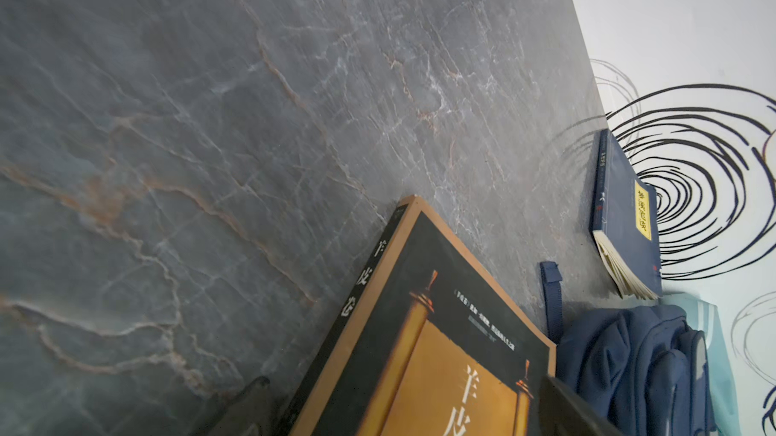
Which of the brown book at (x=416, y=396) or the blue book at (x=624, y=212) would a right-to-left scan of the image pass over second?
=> the brown book
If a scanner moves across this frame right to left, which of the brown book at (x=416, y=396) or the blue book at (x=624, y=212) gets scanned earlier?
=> the blue book
